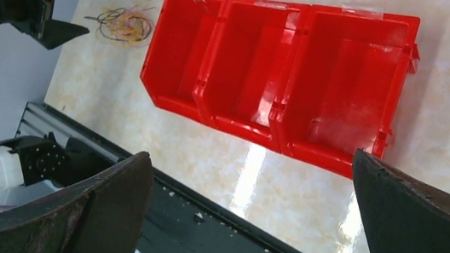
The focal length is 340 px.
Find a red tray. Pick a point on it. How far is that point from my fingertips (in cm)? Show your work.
Where the fingertips would meet: pixel (253, 157), depth ≈ 14.9 cm
Red tray: pixel (300, 79), depth ≈ 38.1 cm
Forward = object depth - fingertip depth = 38.1 - 14.9 = 23.2 cm
Right of the fingertips ≈ 4.8 cm
Down from the fingertips ≈ -5.7 cm
Straight-line distance = sqrt(forward^2 + right^2 + down^2) = sqrt(23.2^2 + 4.8^2 + (-5.7)^2) = 24.4 cm
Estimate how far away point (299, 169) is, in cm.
44.3
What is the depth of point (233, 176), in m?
0.488
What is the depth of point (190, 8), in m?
0.513
